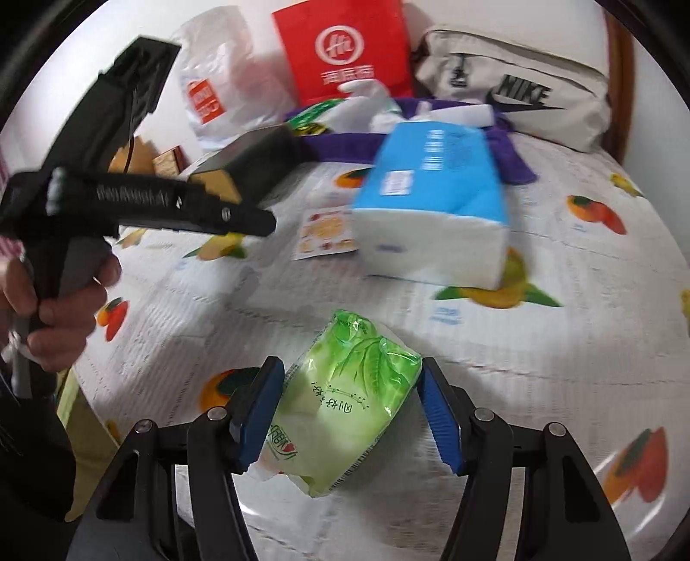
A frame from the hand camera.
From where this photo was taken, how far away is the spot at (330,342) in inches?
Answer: It's 4.6 in away.
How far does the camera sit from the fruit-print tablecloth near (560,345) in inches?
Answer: It's 4.6 in away.
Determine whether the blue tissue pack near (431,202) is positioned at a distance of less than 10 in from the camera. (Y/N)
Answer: Y
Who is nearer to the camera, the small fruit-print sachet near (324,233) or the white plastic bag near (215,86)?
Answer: The small fruit-print sachet, I think.
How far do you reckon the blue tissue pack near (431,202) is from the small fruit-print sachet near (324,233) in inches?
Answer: That's roughly 4.3 in.
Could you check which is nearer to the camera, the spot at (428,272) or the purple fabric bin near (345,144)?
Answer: It's the spot at (428,272).
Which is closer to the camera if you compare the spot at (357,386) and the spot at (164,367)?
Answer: Should be the spot at (357,386).
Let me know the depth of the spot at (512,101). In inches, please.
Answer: I'd estimate 10.7 in.
